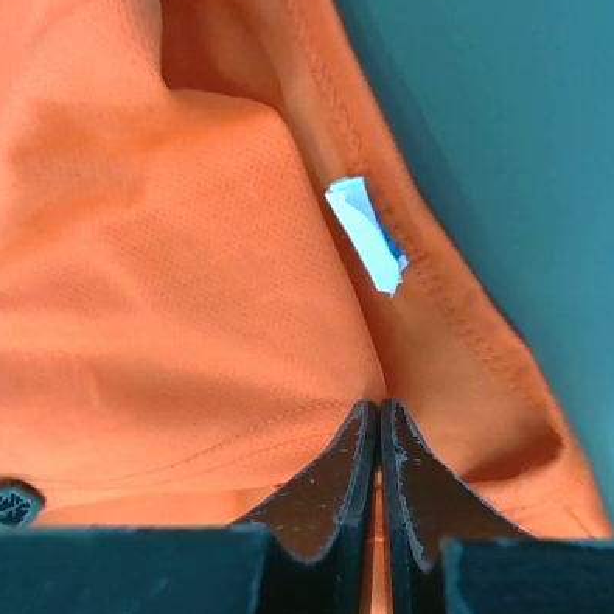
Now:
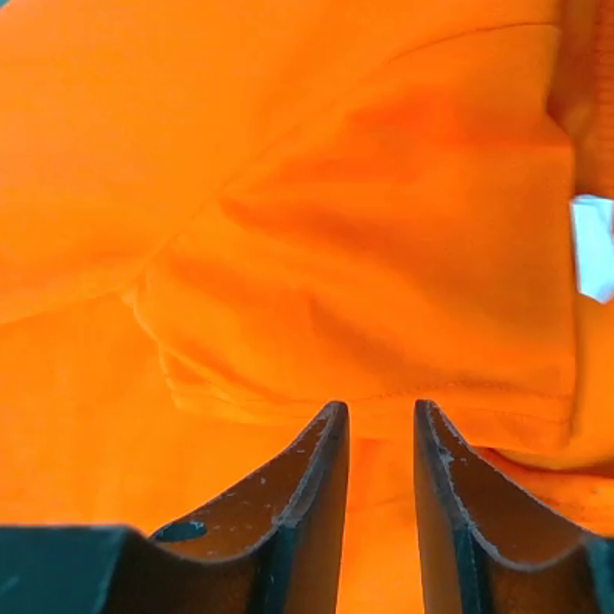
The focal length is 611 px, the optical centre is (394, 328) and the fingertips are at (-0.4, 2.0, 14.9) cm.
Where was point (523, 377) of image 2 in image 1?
[342, 392]
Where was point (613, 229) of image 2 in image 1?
[377, 208]
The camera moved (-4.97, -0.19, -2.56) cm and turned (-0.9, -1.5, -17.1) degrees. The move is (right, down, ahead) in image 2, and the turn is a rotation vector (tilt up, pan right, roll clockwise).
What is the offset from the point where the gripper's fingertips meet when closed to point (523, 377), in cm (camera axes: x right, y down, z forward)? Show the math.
In image 1: (342, 392)
Lens distortion: small
With the camera's turn undone = (342, 392) rotated by (0.9, 1.5, 17.1) degrees = (343, 367)
Shift in x = 343 - 523 = -180 px
Pixels from centre = 343 - 394 = -51 px
Depth = (focal length * move right - pixels from centre * move ahead) / shift = (611 * (-4.97) - (-51) * (-2.56)) / (-180) = (-3036.67 - 130.56) / (-180) = -3167.23 / (-180) = 17.6 cm
Right of the camera = (x - centre x) * depth / focal length = (523 - 394) * 17.6 / 611 = 3.7 cm
Down from the camera = (y - centre y) * depth / focal length = (377 - 328) * 17.6 / 611 = 1.4 cm
Offset = (right, down, depth) - fingertips = (3.7, 1.4, 17.6) - (-0.4, 2.0, 14.9) = (4.1, -0.6, 2.7) cm
Is that point where the fingertips would close? no
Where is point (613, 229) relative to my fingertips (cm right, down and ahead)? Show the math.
In image 1: (377, 208)
Lens distortion: small
With the camera's turn undone = (377, 208) rotated by (0.9, 1.5, 17.1) degrees = (430, 201)
Shift in x = 430 - 613 = -183 px
Pixels from centre = 430 - 394 = 36 px
Depth = (focal length * move right - pixels from centre * move ahead) / shift = (611 * (-4.97) - 36 * (-2.56)) / (-183) = (-3036.67 - (-92.16)) / (-183) = -2944.51 / (-183) = 16.1 cm
Right of the camera = (x - centre x) * depth / focal length = (613 - 394) * 16.1 / 611 = 5.8 cm
Down from the camera = (y - centre y) * depth / focal length = (229 - 328) * 16.1 / 611 = -2.6 cm
Offset = (right, down, depth) - fingertips = (5.8, -2.6, 16.1) - (-0.4, 2.0, 14.9) = (6.2, -4.6, 1.2) cm
Is that point where the fingertips would close? no
